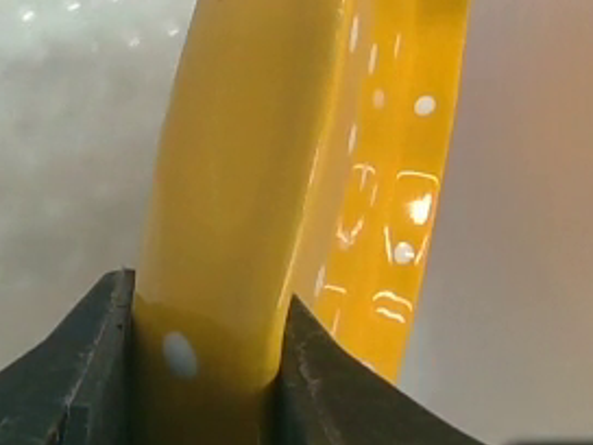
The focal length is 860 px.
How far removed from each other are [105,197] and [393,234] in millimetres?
102

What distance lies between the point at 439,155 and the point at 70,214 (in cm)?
11.9

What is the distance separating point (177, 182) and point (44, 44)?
0.188 metres

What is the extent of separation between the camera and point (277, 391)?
10.3 centimetres

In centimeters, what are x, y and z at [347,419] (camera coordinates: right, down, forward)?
(0.5, 1.9, 8.6)

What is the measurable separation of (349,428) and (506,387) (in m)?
0.226

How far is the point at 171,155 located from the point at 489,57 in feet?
0.644

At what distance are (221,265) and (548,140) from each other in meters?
0.198

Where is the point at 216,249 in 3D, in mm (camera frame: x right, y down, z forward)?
(-10, 3, 106)

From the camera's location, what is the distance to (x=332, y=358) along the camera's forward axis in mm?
104

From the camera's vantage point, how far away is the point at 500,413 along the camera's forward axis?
29.7cm

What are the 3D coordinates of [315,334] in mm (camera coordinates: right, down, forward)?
(2, 14, 113)

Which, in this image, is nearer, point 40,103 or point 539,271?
point 40,103

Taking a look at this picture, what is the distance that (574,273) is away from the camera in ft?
0.927

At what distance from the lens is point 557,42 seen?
0.271 metres

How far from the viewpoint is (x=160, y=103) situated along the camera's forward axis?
0.980ft

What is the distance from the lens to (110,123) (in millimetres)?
286

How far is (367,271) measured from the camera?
22.7 cm

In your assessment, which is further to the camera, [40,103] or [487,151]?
[487,151]

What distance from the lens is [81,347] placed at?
0.342ft

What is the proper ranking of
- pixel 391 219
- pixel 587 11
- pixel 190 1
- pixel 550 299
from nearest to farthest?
1. pixel 391 219
2. pixel 587 11
3. pixel 550 299
4. pixel 190 1

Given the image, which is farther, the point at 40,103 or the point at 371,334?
the point at 40,103

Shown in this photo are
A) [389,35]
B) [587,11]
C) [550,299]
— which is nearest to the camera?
[389,35]
